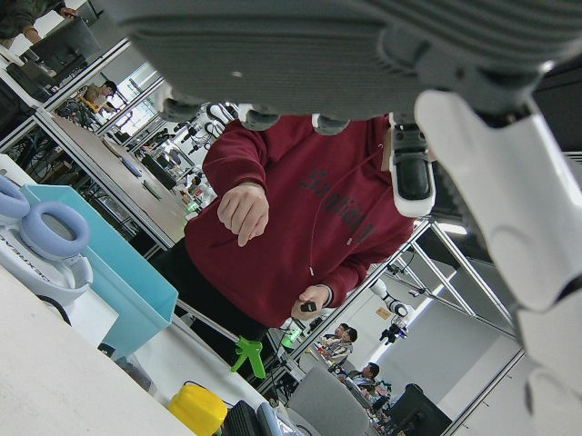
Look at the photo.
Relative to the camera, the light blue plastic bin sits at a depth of 34.1 inches.
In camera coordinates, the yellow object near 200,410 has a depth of 26.7 inches.
